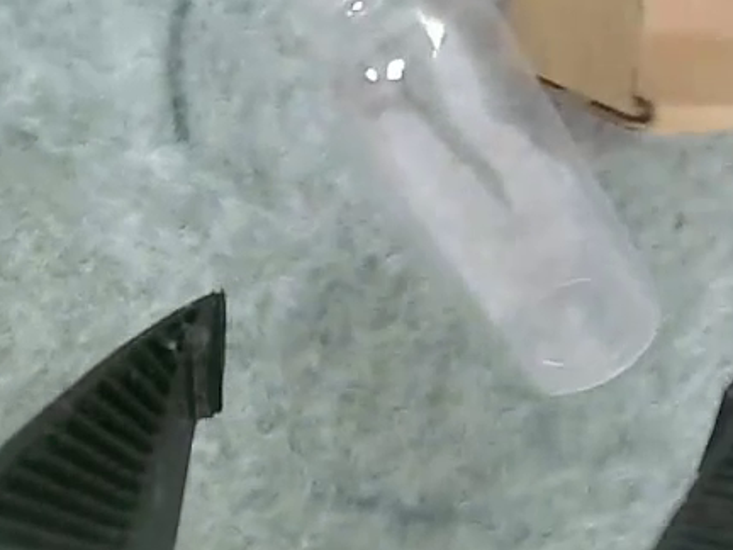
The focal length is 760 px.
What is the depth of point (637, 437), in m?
0.232
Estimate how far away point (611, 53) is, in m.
0.139
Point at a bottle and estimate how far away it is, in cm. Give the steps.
Position in the image: (469, 150)
Edges: (388, 197), (549, 104)
Size in the image = √((549 − 388)² + (197 − 104)²) = 186 px
True size ≈ 4.6 cm
Depth = focal length × true size ÷ size in the image = 760 × 4.6 ÷ 186 = 18.8 cm
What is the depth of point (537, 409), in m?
0.220
